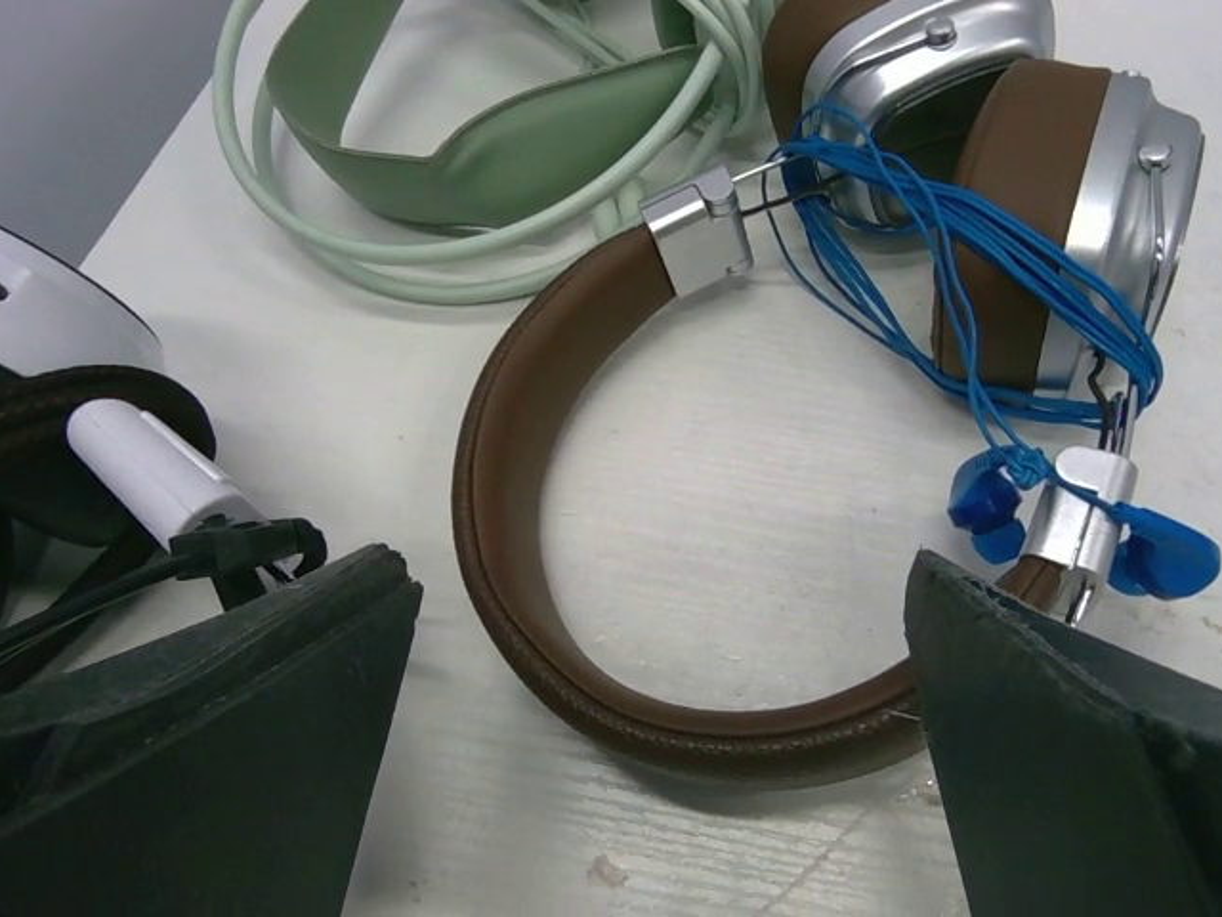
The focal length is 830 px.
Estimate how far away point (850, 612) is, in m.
0.200
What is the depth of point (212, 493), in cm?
16.2
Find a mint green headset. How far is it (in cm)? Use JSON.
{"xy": [596, 123], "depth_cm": 24.0}
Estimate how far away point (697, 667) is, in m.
0.196
